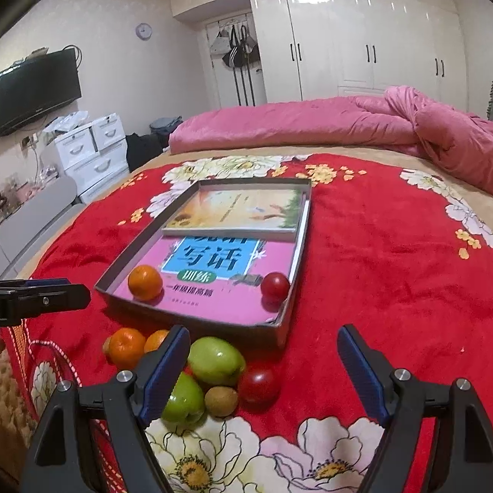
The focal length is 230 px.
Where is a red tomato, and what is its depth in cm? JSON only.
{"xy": [275, 286], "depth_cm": 21.0}
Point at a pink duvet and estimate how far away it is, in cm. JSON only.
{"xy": [418, 131], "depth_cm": 47.2}
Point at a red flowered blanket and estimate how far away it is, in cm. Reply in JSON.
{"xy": [401, 261], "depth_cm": 24.0}
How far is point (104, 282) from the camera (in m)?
0.239
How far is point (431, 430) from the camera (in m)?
0.107
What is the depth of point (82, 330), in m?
0.213
